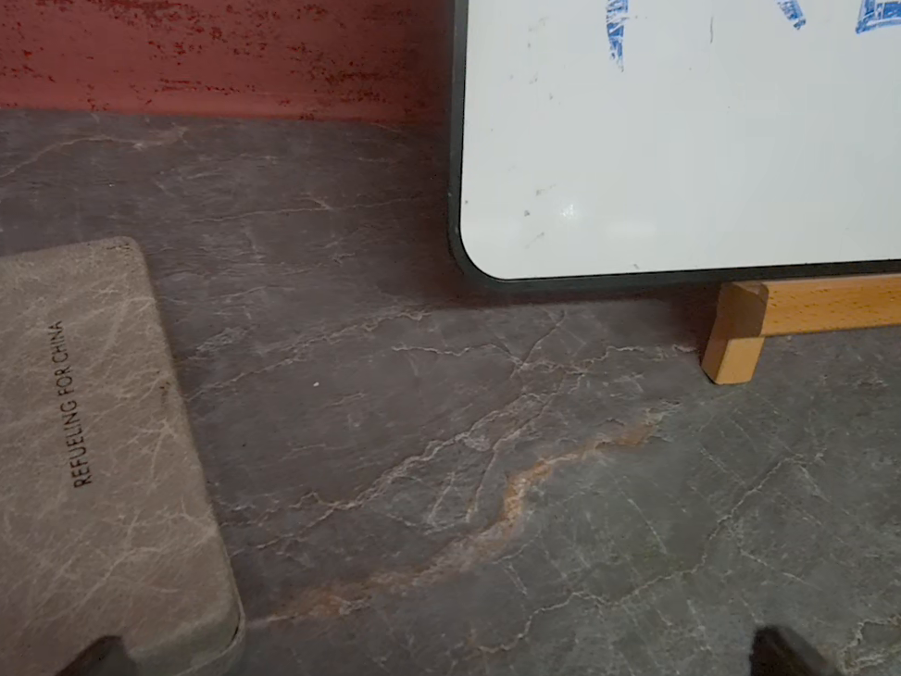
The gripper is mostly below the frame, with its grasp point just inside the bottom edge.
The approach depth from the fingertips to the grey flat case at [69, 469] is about 3 in.
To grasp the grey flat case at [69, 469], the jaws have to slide left.
